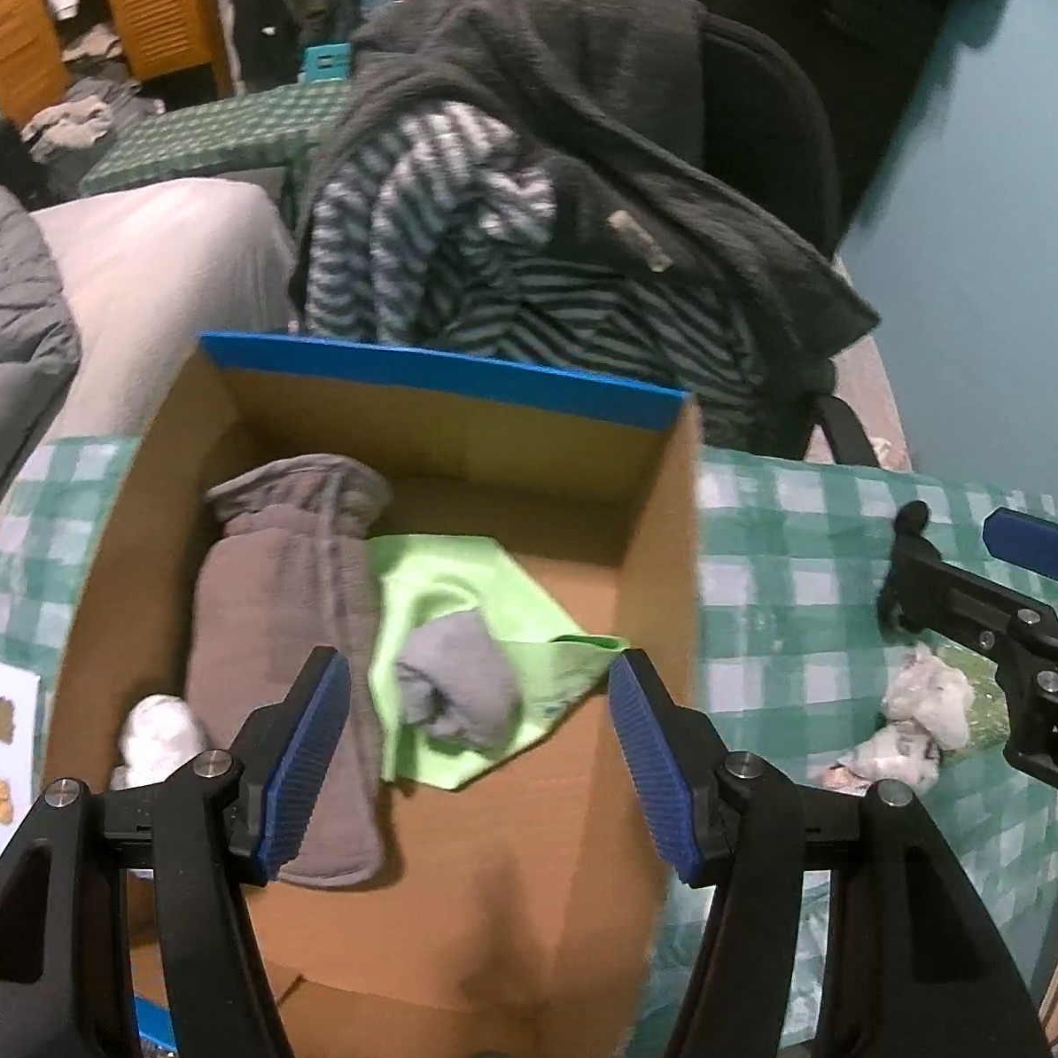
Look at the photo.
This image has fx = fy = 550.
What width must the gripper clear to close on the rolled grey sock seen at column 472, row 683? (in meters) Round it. 0.05
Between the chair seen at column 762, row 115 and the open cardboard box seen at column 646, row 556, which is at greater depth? chair
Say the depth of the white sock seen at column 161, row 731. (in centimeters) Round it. 19
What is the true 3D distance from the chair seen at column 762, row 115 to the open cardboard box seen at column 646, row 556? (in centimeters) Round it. 39
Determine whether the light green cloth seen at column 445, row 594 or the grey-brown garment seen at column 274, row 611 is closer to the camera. grey-brown garment
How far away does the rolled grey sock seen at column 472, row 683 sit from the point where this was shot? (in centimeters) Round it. 23
